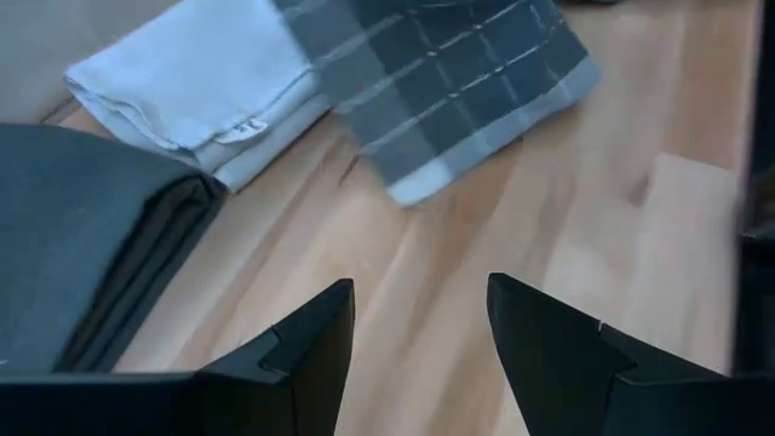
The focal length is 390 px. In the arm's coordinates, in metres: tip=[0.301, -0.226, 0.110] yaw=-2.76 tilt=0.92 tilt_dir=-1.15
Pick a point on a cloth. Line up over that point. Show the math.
Cloth: at (445, 76)
Where the gripper would land: (423, 377)
Offset right in the picture: about 0.023 m
Offset up in the picture: about 0.185 m
Picture right, in the arm's axes = (cos(yaw), sin(yaw)) = (cos(-2.76), sin(-2.76)) = (-0.928, -0.372)
Picture up, in the arm's axes = (-sin(yaw), cos(yaw)) = (0.372, -0.928)
Move = offset right * picture right + offset up * picture up = 0.023 * (-0.928, -0.372) + 0.185 * (0.372, -0.928) = (0.047, -0.180) m
New position = tip + move = (0.301, -0.226) + (0.047, -0.180) = (0.348, -0.406) m
Length of the move = sqrt(0.047^2 + (-0.180)^2) = 0.186 m
Lined up to begin with (within 0.02 m)? 0.186 >= 0.02, so no
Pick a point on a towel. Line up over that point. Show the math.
Towel: at (191, 90)
Where the gripper would land: (423, 377)
Offset right in the picture: about -0.175 m
Offset up in the picture: about 0.214 m
Picture right, in the arm's axes = (cos(yaw), sin(yaw)) = (cos(-2.76), sin(-2.76)) = (-0.928, -0.372)
Picture up, in the arm's axes = (-sin(yaw), cos(yaw)) = (0.372, -0.928)
Move = offset right * picture right + offset up * picture up = -0.175 * (-0.928, -0.372) + 0.214 * (0.372, -0.928) = (0.242, -0.133) m
New position = tip + move = (0.301, -0.226) + (0.242, -0.133) = (0.543, -0.359) m
Length of the move = sqrt(0.242^2 + (-0.133)^2) = 0.276 m
Lined up to begin with (within 0.02 m)? 0.276 >= 0.02, so no
